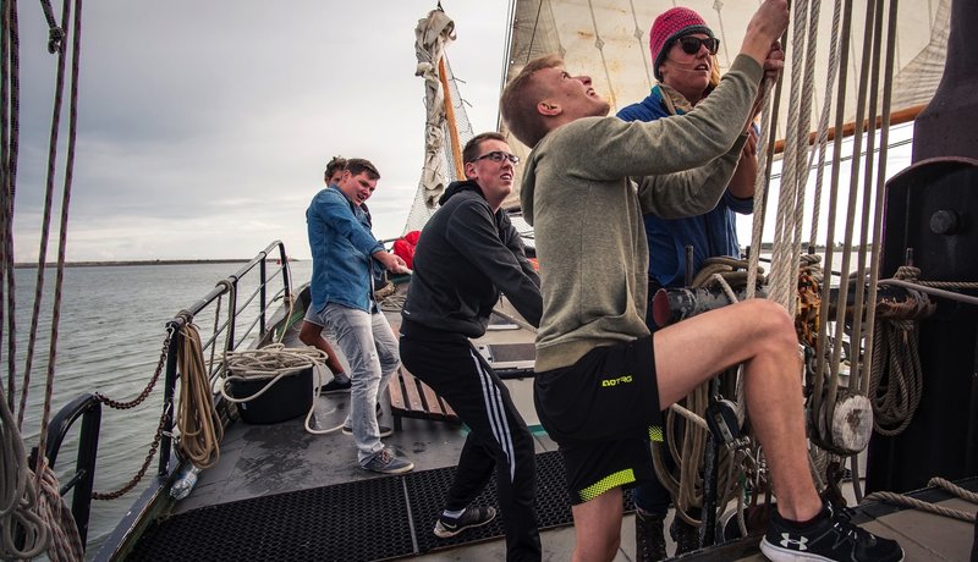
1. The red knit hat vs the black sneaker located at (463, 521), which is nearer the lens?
the red knit hat
